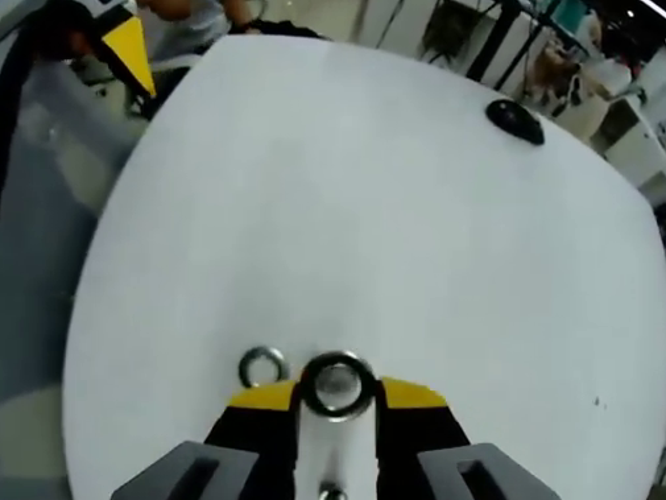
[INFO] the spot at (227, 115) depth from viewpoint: 0.26 m
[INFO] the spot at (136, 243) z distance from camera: 0.20 m
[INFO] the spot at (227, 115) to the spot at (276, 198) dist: 0.12 m
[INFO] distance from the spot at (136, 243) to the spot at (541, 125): 0.52 m
